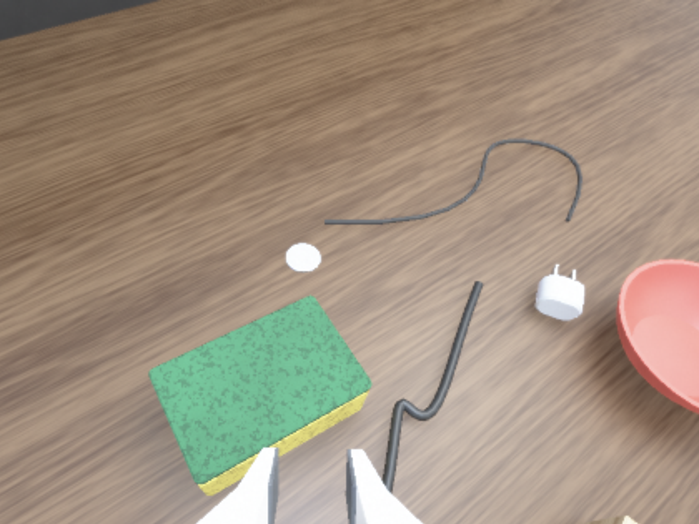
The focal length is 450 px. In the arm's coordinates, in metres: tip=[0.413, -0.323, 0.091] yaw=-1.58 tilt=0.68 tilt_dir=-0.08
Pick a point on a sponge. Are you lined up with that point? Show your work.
Sponge: at (258, 391)
Spot straight below the gripper: (300, 513)
Offset right in the picture ≈ -0.025 m
Offset up in the picture ≈ 0.054 m
Picture right, in the arm's axes = (cos(yaw), sin(yaw)) = (cos(-1.58), sin(-1.58)) = (-0.009, -1.000)
Picture up, in the arm's axes = (-sin(yaw), cos(yaw)) = (1.000, -0.009)
Move = offset right × picture right + offset up × picture up = -0.025 × (-0.009, -1.000) + 0.054 × (1.000, -0.009) = (0.054, 0.025) m
Goal = tip + move = (0.413, -0.323) + (0.054, 0.025) = (0.467, -0.298) m
Length of the move = √(0.054² + 0.025²) = 0.060 m
Lined up (within 0.02 m)? 0.060 ≥ 0.02, so no
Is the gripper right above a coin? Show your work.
Coin: at (303, 258)
Spot straight below the gripper: (300, 513)
Offset right in the picture ≈ -0.004 m
Offset up in the picture ≈ 0.171 m
Picture right, in the arm's axes = (cos(yaw), sin(yaw)) = (cos(-1.58), sin(-1.58)) = (-0.009, -1.000)
Picture up, in the arm's axes = (-sin(yaw), cos(yaw)) = (1.000, -0.009)
Move = offset right × picture right + offset up × picture up = -0.004 × (-0.009, -1.000) + 0.171 × (1.000, -0.009) = (0.171, 0.002) m
Goal = tip + move = (0.413, -0.323) + (0.171, 0.002) = (0.584, -0.321) m
Length of the move = √(0.171² + 0.002²) = 0.171 m
Lined up (within 0.02 m)? 0.171 ≥ 0.02, so no
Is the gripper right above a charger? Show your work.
Charger: at (560, 296)
Spot straight below the gripper: (300, 513)
Offset right in the picture ≈ 0.171 m
Offset up in the picture ≈ 0.135 m
Picture right, in the arm's axes = (cos(yaw), sin(yaw)) = (cos(-1.58), sin(-1.58)) = (-0.009, -1.000)
Picture up, in the arm's axes = (-sin(yaw), cos(yaw)) = (1.000, -0.009)
Move = offset right × picture right + offset up × picture up = 0.171 × (-0.009, -1.000) + 0.135 × (1.000, -0.009) = (0.133, -0.172) m
Goal = tip + move = (0.413, -0.323) + (0.133, -0.172) = (0.546, -0.495) m
Length of the move = √(0.133² + (-0.172)²) = 0.217 m
Lined up (within 0.02 m)? 0.217 ≥ 0.02, so no
